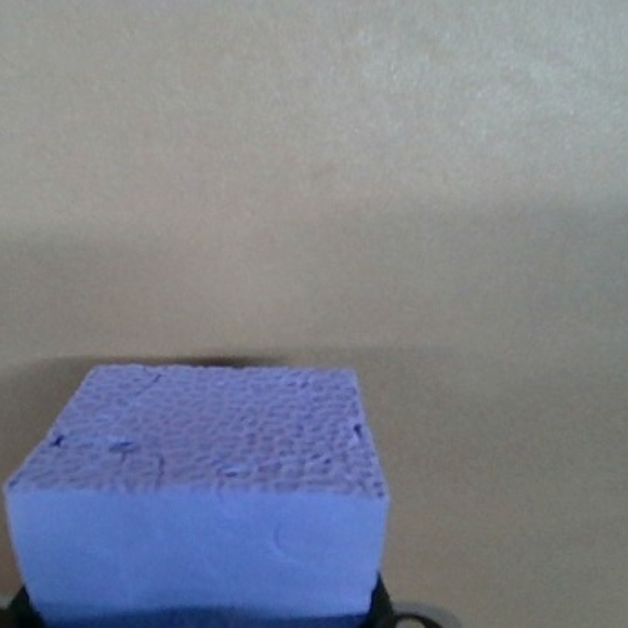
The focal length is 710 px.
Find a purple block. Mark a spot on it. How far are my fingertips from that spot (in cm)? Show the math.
Where the fingertips would meet: pixel (214, 585), depth ≈ 16.4 cm
Purple block: pixel (182, 485), depth ≈ 11.3 cm
Ahead = object depth - fingertip depth = 11.3 - 16.4 = -5.1 cm
Right of the fingertips ≈ -0.2 cm
Down from the fingertips ≈ -3.6 cm
Straight-line distance = √(ahead² + right² + down²) = √((-5.1)² + (-0.2)² + (-3.6)²) = 6.2 cm
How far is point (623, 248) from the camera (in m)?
0.20
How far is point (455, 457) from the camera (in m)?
0.21
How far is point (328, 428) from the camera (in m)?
0.13
